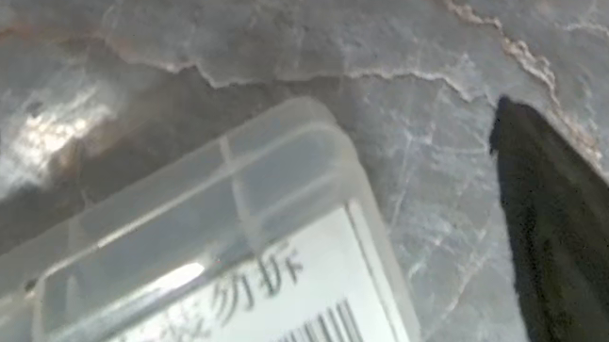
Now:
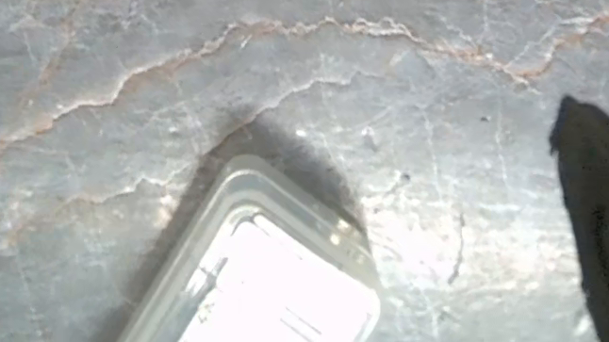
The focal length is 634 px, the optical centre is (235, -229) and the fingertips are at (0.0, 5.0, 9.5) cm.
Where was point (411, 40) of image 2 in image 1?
[549, 95]
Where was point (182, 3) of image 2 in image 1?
out of view
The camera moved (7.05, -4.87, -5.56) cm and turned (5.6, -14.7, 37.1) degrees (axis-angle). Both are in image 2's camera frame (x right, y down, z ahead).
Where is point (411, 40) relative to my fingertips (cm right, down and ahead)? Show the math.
Same point in image 1: (549, 95)
Lens distortion: small
With the camera's turn undone = (549, 95) rotated by (-5.6, 14.7, -37.1) degrees = (1007, -135)
Shift in x = 1007 − 411 = 596 px
Pixels from centre = 1007 − 235 = 772 px
Depth = (focal length × move right − pixels from centre × move ahead) / shift = (634 × 7.05 − 772 × (-5.56)) / 596 = (4469.7 − (-4292.32)) / 596 = 8762.02 / 596 = 14.7 cm
Right of the camera ≈ 4.1 cm
Down from the camera ≈ 5.8 cm
From the fingertips = (right, down, depth) − fingertips = (4.1, 5.8, 14.7) − (0.0, 5.0, 9.5) = (4.1, 0.8, 5.2) cm
Is that point where the fingertips would close? no
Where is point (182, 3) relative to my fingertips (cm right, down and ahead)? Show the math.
Same point in image 1: out of view, so can't triangulate
Depth by eye ≈ 15.1 cm
Right of the camera ≈ -1.3 cm
Down from the camera ≈ 5.2 cm
From the fingertips = (right, down, depth) − fingertips = (-1.3, 5.2, 15.1) − (0.0, 5.0, 9.5) = (-1.3, 0.2, 5.6) cm
Is that point where the fingertips would close? no
